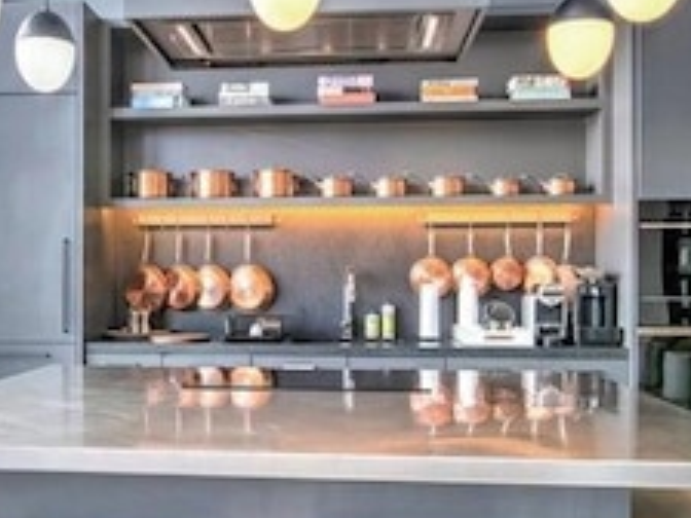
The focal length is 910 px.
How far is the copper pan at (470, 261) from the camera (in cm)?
455.5
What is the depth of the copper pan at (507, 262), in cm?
455.9
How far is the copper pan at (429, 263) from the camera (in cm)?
460.5
